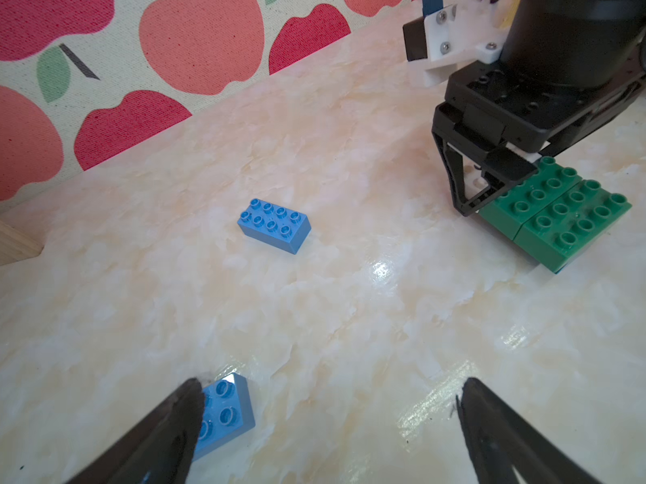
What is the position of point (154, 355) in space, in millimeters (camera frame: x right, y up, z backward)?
(-137, -87, -230)

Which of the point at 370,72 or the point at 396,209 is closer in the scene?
the point at 396,209

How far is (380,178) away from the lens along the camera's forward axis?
0.28 meters

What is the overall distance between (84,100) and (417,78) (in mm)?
468

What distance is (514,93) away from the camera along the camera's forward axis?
0.412ft

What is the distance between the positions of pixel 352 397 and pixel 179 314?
6.43 inches

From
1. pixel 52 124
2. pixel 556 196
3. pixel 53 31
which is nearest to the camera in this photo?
pixel 556 196

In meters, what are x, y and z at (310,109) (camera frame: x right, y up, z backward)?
(-0.017, 0.178, -0.384)

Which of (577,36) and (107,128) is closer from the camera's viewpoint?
(577,36)

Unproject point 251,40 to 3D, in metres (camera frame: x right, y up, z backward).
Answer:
(-0.120, 0.319, -0.457)

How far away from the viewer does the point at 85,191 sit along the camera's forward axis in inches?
15.13

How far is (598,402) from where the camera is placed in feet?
0.50

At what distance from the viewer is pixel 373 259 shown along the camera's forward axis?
233 millimetres

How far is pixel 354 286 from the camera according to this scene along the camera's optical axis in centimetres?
22.4

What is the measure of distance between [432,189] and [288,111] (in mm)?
242

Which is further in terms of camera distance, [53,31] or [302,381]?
[53,31]

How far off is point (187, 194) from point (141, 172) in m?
0.10

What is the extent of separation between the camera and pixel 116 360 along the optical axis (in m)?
0.23

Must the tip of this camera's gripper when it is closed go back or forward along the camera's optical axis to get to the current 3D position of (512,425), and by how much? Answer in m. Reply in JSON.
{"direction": "back", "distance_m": 0.026}

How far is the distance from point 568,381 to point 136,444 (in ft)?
0.71

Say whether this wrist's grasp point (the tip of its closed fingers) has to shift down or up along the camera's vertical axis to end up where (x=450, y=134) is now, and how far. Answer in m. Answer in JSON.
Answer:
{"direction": "up", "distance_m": 0.106}

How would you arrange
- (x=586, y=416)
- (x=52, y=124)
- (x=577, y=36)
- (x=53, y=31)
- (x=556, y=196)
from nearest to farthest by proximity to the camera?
(x=577, y=36)
(x=586, y=416)
(x=556, y=196)
(x=53, y=31)
(x=52, y=124)

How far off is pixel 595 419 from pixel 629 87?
0.17m

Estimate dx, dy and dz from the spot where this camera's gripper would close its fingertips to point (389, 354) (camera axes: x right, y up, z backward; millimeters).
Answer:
(43, -25, -94)

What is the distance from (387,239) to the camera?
241mm

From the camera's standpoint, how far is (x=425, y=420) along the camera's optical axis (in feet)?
0.54

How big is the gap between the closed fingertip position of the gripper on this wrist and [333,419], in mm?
100
